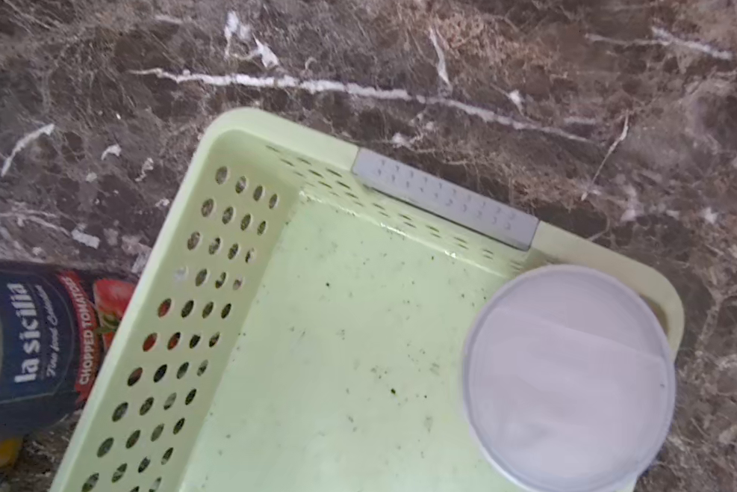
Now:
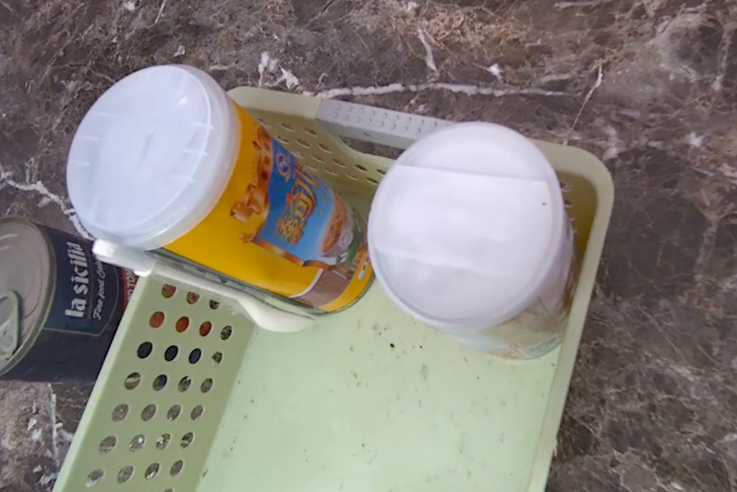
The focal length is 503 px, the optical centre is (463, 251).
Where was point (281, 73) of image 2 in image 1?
[256, 45]
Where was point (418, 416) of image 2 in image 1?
[416, 467]
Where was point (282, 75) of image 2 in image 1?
[257, 49]
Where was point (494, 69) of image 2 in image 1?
[515, 96]
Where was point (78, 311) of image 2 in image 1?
[30, 374]
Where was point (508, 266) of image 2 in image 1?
[609, 438]
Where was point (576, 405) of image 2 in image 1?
hidden
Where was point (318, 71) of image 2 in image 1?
[304, 53]
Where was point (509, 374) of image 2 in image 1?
hidden
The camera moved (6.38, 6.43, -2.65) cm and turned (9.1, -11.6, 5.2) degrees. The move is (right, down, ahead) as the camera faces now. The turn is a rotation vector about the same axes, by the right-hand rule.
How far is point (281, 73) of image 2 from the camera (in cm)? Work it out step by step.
Match in image 1: (256, 45)
Lens distortion: small, but non-square pixels can throw off triangulation
Depth by eye ≈ 36.5 cm
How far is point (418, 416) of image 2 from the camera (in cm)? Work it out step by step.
Match in image 1: (416, 467)
Lens distortion: small, but non-square pixels can throw off triangulation
Depth by eye ≈ 27.4 cm
